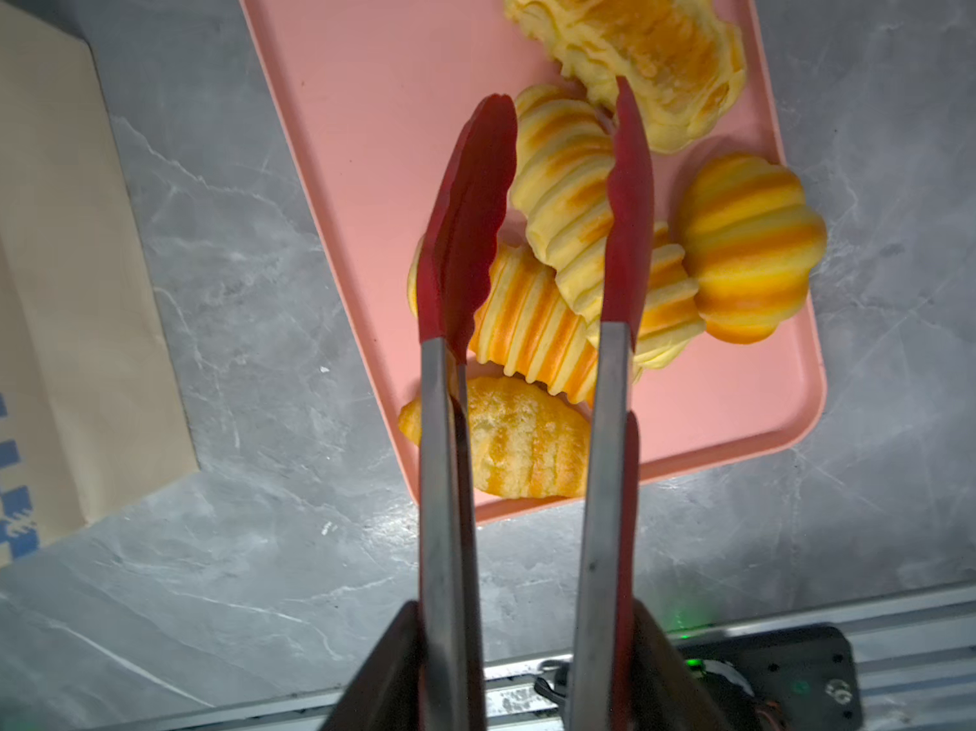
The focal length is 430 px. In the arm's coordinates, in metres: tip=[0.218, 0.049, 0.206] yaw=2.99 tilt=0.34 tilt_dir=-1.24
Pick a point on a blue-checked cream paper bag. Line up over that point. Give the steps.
Blue-checked cream paper bag: at (29, 428)
Going straight down, the gripper lands at: (515, 620)
Error right in the image ≈ -0.280 m
Error up in the image ≈ 0.001 m
Image right, in the arm's axes = (cos(yaw), sin(yaw)) = (cos(2.99), sin(2.99)) = (-0.989, 0.151)
Image up, in the arm's axes = (-sin(yaw), cos(yaw)) = (-0.151, -0.989)
Move = error right × image right + error up × image up = -0.280 × (-0.989, 0.151) + 0.001 × (-0.151, -0.989) = (0.277, -0.043) m
Goal = tip + move = (0.218, 0.049) + (0.277, -0.043) = (0.495, 0.006) m
Length of the move = √(0.277² + (-0.043)²) = 0.280 m
Lined up before moving (within 0.02 m)? 0.280 ≥ 0.02, so no
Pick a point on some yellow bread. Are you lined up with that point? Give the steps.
Yellow bread: at (527, 430)
Going straight down, the gripper lands at: (515, 620)
Error right in the image ≈ -0.018 m, ignoring height (the point only appears right of the landing spot because of the viewpoint)
Error up in the image ≈ -0.005 m, ignoring height (the point only appears above the landing spot because of the viewpoint)
Image right, in the arm's axes = (cos(yaw), sin(yaw)) = (cos(2.99), sin(2.99)) = (-0.989, 0.151)
Image up, in the arm's axes = (-sin(yaw), cos(yaw)) = (-0.151, -0.989)
Move = error right × image right + error up × image up = -0.018 × (-0.989, 0.151) + (-0.005) × (-0.151, -0.989) = (0.019, 0.002) m
Goal = tip + move = (0.218, 0.049) + (0.019, 0.002) = (0.237, 0.051) m
Length of the move = √(0.019² + 0.002²) = 0.019 m
Lined up (within 0.02 m)? 0.019 < 0.02, so yes
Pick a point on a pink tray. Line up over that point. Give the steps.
Pink tray: at (382, 73)
Going straight down, the gripper lands at: (515, 620)
Error right in the image ≈ -0.112 m
Error up in the image ≈ 0.190 m
Image right, in the arm's axes = (cos(yaw), sin(yaw)) = (cos(2.99), sin(2.99)) = (-0.989, 0.151)
Image up, in the arm's axes = (-sin(yaw), cos(yaw)) = (-0.151, -0.989)
Move = error right × image right + error up × image up = -0.112 × (-0.989, 0.151) + 0.190 × (-0.151, -0.989) = (0.082, -0.205) m
Goal = tip + move = (0.218, 0.049) + (0.082, -0.205) = (0.300, -0.156) m
Length of the move = √(0.082² + (-0.205)²) = 0.221 m
Lined up before moving (within 0.02 m)? 0.221 ≥ 0.02, so no
